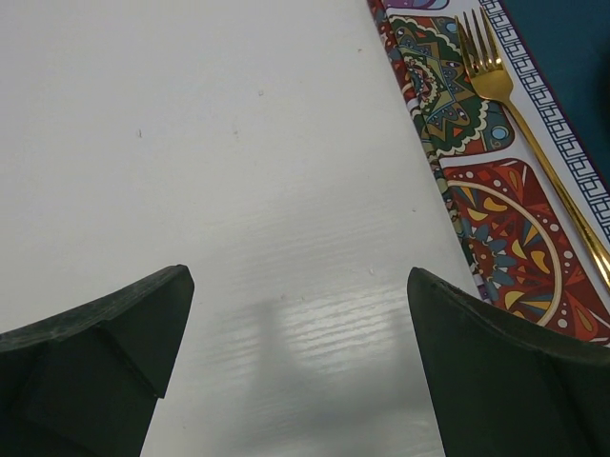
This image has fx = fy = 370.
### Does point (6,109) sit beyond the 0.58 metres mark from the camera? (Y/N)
N.

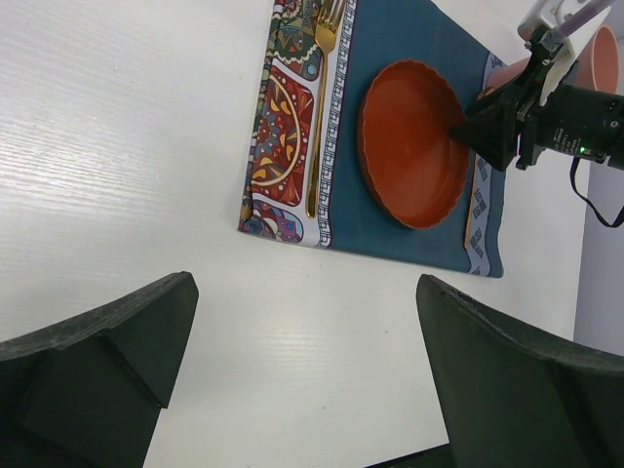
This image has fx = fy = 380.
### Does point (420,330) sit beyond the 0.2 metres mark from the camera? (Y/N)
Y.

